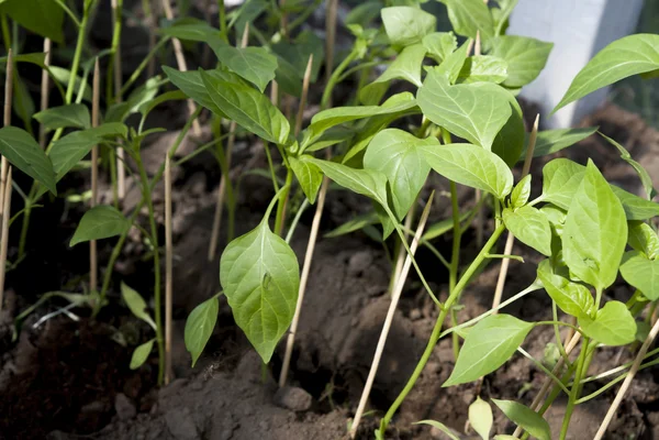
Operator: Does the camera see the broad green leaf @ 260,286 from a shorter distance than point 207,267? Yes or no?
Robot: yes
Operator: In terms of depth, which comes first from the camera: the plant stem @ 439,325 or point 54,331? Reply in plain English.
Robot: Comparing the plant stem @ 439,325 and point 54,331, the smaller distance from the camera belongs to the plant stem @ 439,325.
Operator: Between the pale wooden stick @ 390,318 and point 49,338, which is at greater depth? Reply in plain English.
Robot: As for the pale wooden stick @ 390,318 and point 49,338, the farther away is point 49,338.
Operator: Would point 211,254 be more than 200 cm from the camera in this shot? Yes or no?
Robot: no
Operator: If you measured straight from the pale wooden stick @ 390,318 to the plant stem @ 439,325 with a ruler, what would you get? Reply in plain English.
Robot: The estimated distance from the plant stem @ 439,325 to the pale wooden stick @ 390,318 is 1.5 in.
